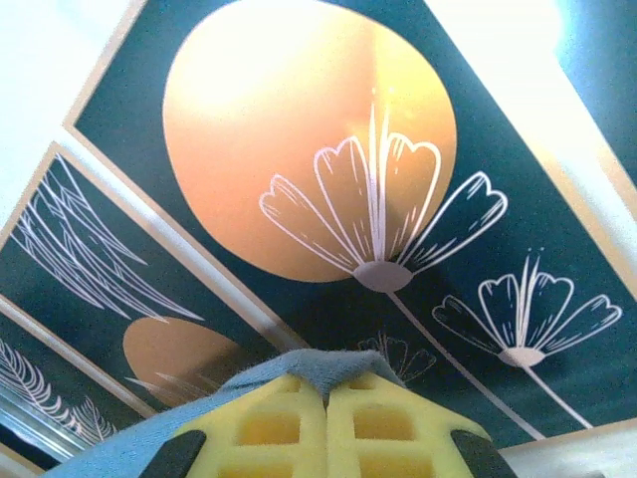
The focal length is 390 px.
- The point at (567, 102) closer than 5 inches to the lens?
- no
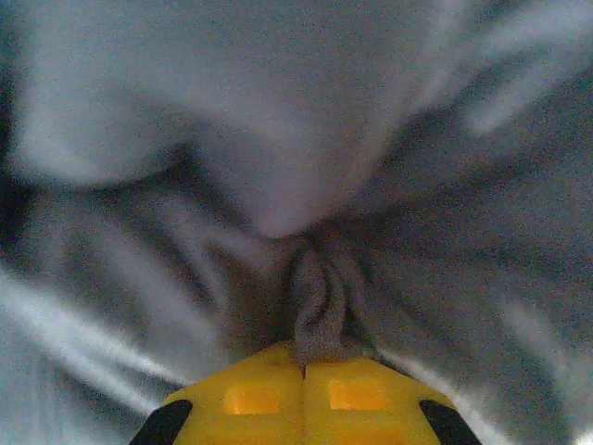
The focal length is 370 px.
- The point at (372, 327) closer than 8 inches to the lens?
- yes
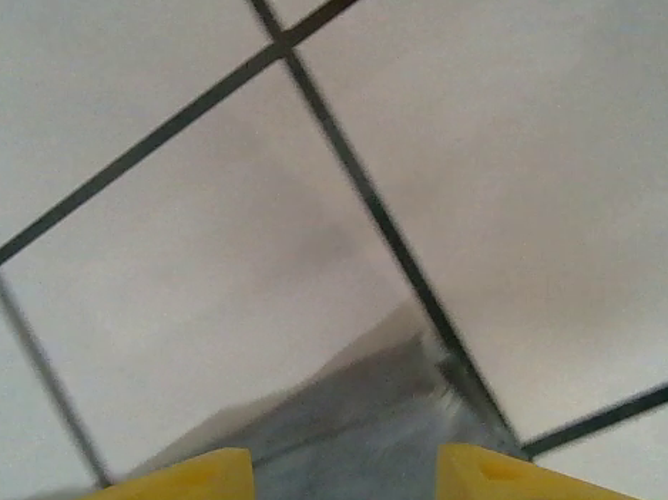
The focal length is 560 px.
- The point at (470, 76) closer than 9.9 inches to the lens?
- yes
